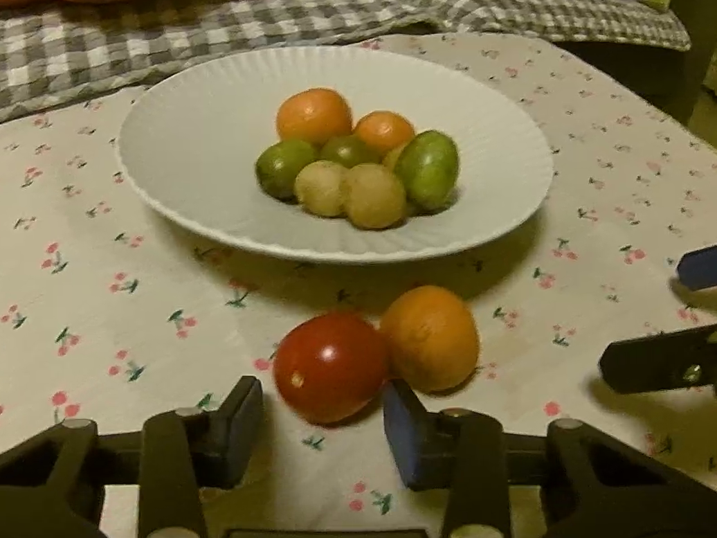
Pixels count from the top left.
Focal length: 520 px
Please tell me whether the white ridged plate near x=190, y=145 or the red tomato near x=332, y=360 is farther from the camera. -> the white ridged plate
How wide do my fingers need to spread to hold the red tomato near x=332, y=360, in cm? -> 3.6 centimetres
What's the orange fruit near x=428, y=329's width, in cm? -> 3.1 centimetres
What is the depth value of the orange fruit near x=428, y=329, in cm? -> 16.4 centimetres
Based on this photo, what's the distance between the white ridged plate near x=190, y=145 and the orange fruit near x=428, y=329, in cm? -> 15.4 centimetres
